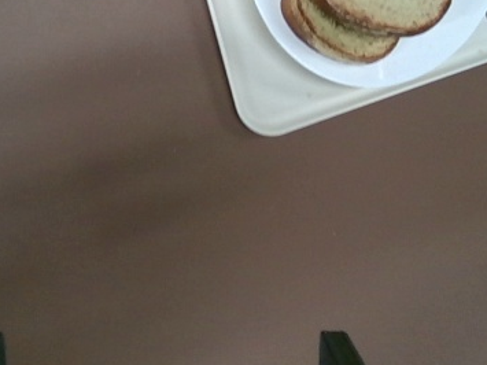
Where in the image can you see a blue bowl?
I can't find the blue bowl in this picture.
Distance and direction, both horizontal and vertical, from the gripper's aim to the cream tray @ [275, 102], in m?
0.075 m right, then 0.071 m up.
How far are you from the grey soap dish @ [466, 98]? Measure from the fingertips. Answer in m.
I can't see the grey soap dish here.
